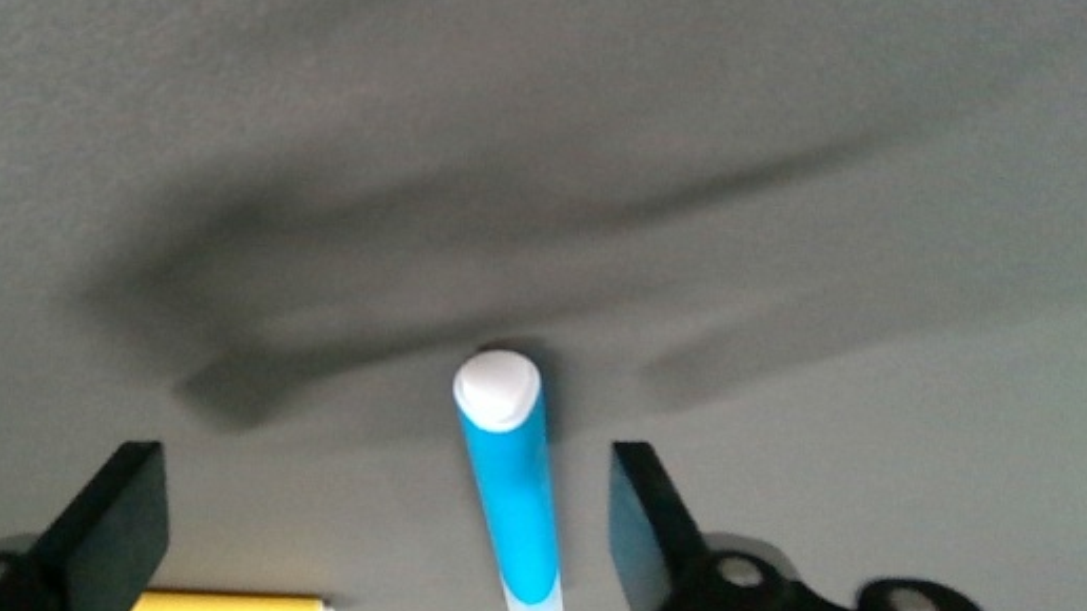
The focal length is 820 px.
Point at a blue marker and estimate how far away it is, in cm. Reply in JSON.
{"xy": [500, 401], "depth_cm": 14.0}
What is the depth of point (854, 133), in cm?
11.2
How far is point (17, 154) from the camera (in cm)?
10.7
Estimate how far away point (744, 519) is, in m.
0.21
